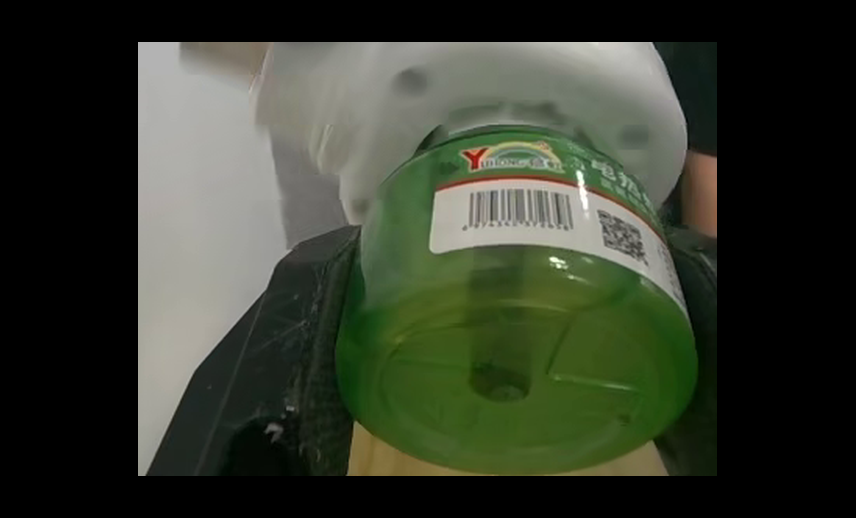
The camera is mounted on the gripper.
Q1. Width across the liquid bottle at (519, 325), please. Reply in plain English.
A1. The liquid bottle at (519, 325) has a width of 37 millimeters.

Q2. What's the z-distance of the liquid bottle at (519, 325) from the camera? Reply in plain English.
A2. Measured from the camera, the liquid bottle at (519, 325) is 64 millimeters away.

